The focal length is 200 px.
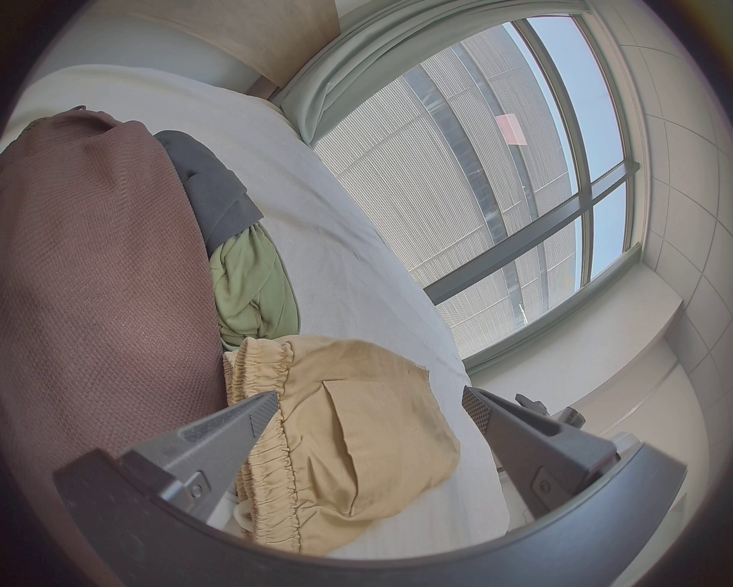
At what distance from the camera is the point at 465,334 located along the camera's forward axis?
1.780m

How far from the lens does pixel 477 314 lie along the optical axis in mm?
1661

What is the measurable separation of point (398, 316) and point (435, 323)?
59.2 cm

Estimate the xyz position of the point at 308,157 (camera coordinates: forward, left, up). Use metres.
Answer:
(0.638, 0.218, 0.517)

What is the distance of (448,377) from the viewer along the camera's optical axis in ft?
2.304

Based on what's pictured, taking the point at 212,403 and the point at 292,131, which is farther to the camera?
the point at 292,131

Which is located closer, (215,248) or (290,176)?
(215,248)

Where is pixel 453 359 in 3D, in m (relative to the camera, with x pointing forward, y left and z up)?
(0.999, -0.480, -0.357)

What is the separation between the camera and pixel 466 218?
118.4cm

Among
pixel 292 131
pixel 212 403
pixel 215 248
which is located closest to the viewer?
pixel 212 403

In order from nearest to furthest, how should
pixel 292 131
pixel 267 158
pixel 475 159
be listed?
pixel 267 158
pixel 292 131
pixel 475 159

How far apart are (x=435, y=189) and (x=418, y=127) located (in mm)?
373

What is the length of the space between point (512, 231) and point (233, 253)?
173.0 cm

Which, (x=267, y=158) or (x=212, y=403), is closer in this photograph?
(x=212, y=403)

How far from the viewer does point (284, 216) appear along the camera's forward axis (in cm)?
29.9

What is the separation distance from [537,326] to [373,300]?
2.004m

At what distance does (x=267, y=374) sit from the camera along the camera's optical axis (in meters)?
0.108

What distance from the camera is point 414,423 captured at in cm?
30.6

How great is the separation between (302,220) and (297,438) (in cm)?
34.3

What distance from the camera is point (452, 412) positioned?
1.738ft

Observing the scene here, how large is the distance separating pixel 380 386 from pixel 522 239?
5.006 ft

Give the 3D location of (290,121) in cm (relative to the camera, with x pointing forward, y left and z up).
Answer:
(66.5, 33.5, 76.7)

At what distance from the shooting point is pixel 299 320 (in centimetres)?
20.2
